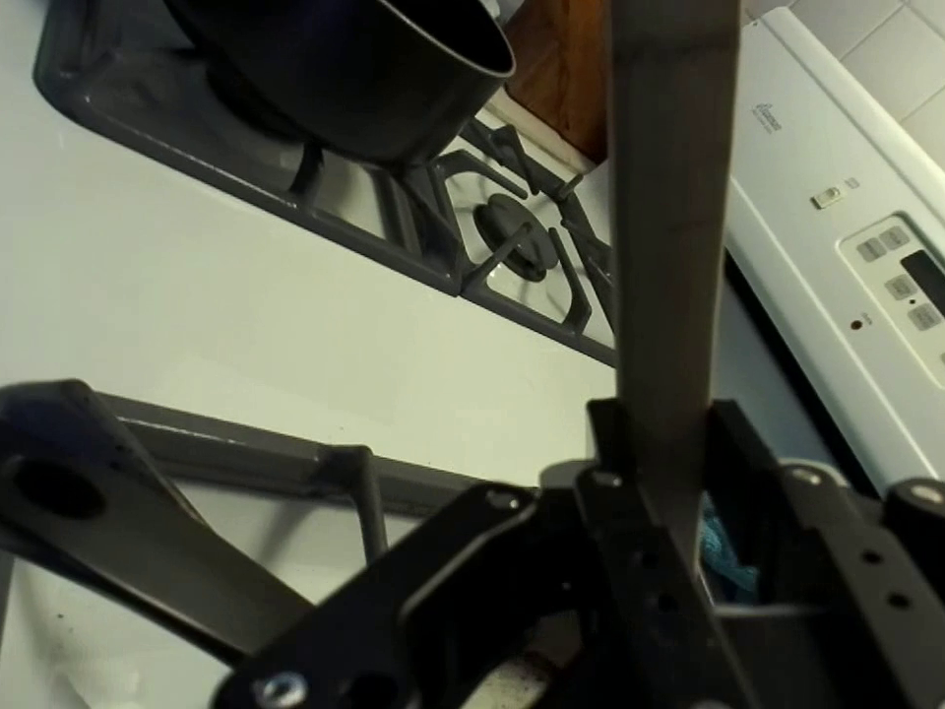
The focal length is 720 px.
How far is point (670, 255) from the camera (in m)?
0.137
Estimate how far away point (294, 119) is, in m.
0.358
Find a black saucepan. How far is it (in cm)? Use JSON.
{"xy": [363, 75], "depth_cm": 34.3}
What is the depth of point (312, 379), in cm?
31.9
